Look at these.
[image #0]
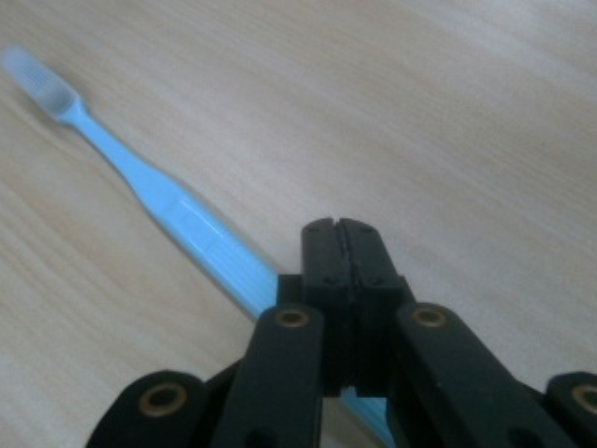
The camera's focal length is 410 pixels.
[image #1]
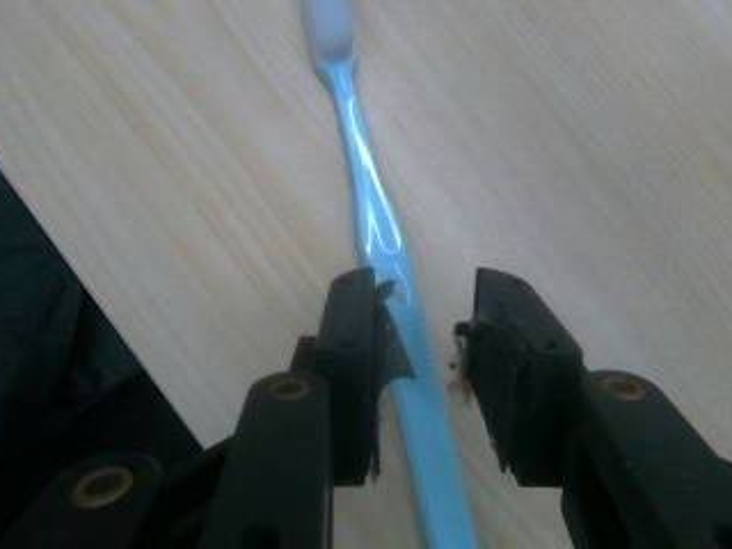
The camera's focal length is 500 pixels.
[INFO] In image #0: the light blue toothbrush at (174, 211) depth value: 12.8 cm
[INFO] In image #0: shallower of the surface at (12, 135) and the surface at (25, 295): the surface at (25, 295)
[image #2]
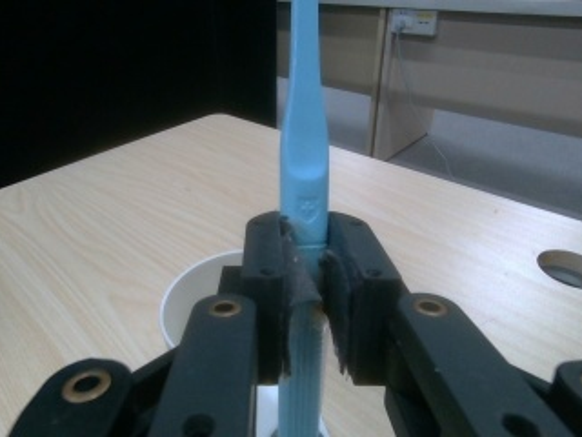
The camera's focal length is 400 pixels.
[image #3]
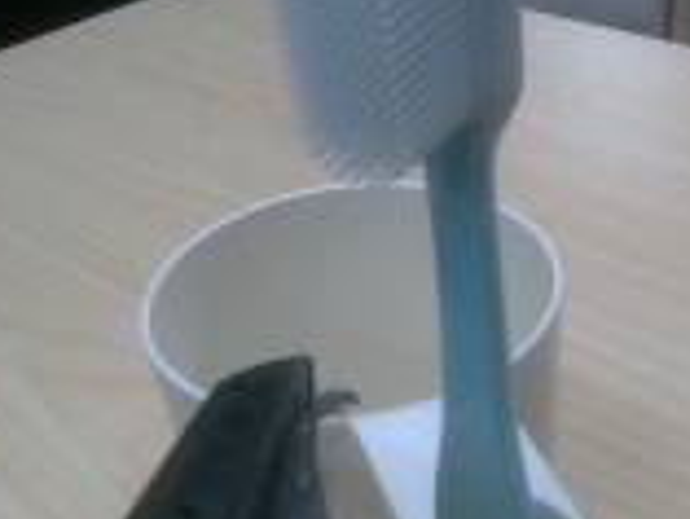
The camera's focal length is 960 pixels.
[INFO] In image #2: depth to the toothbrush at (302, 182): 9.6 cm
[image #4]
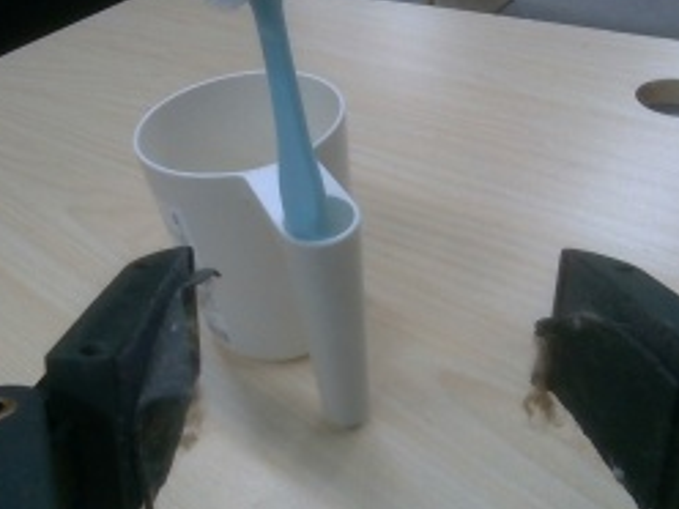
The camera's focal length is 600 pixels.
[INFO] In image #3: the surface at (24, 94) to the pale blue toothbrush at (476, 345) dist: 44.9 cm
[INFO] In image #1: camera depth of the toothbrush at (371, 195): 14.0 cm
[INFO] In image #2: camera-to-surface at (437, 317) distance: 6.8 cm
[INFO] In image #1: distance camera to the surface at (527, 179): 14.4 cm
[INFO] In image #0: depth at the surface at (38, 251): 12.7 cm
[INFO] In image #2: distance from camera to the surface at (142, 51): 68.4 cm
